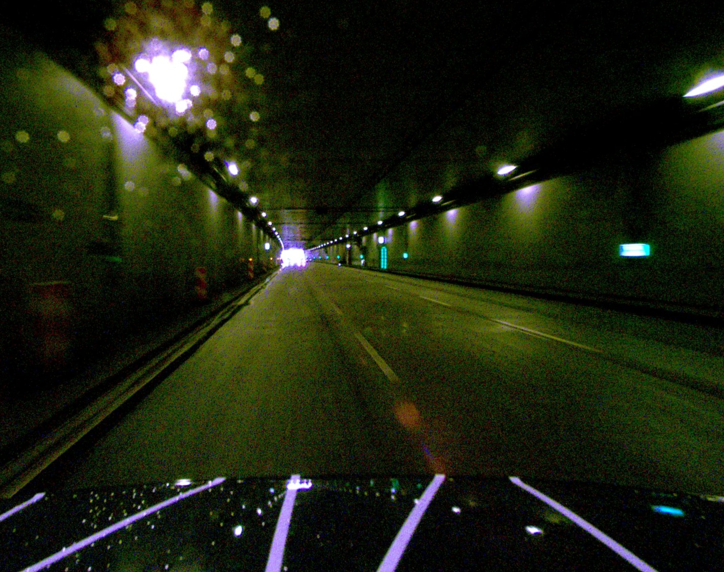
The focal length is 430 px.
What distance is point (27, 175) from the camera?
15.0 ft

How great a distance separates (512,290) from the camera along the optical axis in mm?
15982

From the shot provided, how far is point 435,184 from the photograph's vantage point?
23.5 meters

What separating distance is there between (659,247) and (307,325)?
9.28 m

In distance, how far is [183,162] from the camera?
11499 millimetres

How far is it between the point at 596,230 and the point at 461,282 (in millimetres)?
6921

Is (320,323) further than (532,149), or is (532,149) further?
(532,149)

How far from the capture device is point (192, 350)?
7.56 m

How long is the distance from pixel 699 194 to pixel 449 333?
709 centimetres

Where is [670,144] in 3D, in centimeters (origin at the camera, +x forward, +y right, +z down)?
(1164, 747, -352)

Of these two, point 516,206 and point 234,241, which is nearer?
point 516,206

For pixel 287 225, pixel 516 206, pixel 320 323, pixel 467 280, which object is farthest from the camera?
pixel 287 225

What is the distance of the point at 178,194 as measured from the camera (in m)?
11.0

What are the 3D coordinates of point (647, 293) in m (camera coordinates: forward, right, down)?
(12.72, 7.46, 0.15)

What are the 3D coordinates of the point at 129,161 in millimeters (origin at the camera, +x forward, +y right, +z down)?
(7558, -4506, -2402)

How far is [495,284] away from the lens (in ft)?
60.1

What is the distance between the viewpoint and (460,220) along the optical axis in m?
25.3

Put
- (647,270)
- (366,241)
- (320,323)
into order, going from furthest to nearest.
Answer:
(366,241), (647,270), (320,323)

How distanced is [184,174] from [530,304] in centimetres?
1029

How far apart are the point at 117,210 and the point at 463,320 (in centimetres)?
764

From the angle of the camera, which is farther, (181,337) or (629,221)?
(629,221)

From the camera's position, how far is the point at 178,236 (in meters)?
11.0

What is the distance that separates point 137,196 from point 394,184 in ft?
53.3
